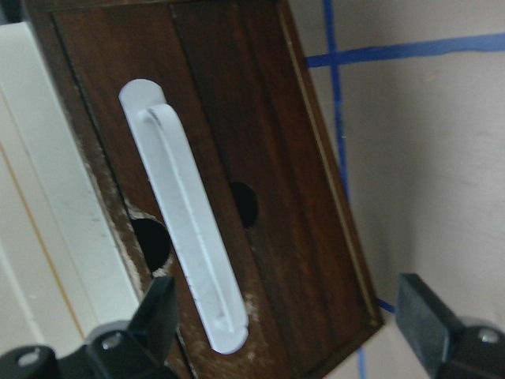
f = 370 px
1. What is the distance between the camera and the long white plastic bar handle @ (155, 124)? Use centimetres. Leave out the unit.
24.3
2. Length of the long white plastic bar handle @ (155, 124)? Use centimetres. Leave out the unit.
20.9
